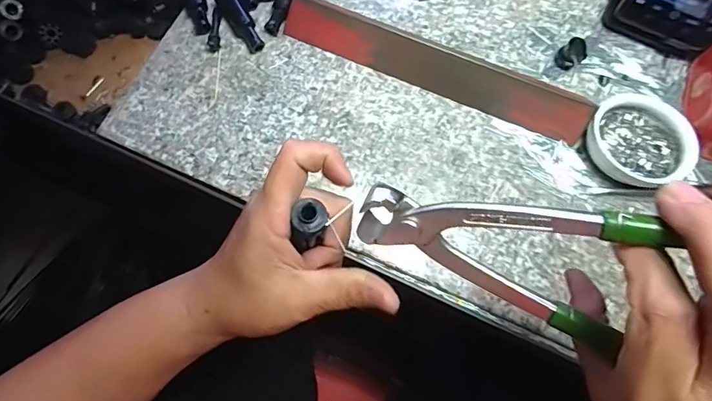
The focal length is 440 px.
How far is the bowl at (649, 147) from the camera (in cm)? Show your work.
Endpoints: (584, 142), (699, 143)
Actual size ~ 8.8 cm
Size in pixels = sqrt((699 - 584)**2 + (143 - 142)**2) = 115 px
Distance from the camera = focal length * actual size / size in pixels = 440 * 8.8 / 115 = 33.7 cm
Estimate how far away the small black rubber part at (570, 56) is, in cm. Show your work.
Endpoints: (555, 66), (585, 41)
Actual size ~ 3.3 cm
Size in pixels = sqrt((585 - 555)**2 + (66 - 41)**2) = 39 px
Distance from the camera = focal length * actual size / size in pixels = 440 * 3.3 / 39 = 37.2 cm
